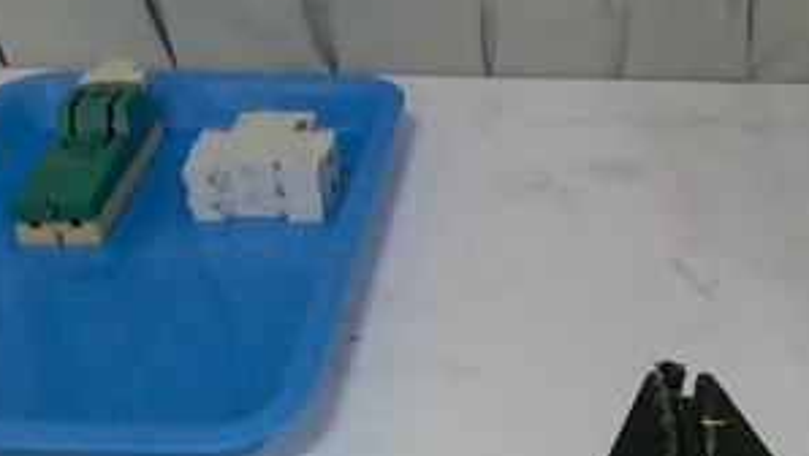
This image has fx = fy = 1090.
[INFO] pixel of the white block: (x=259, y=169)
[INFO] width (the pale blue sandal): No pale blue sandal visible.
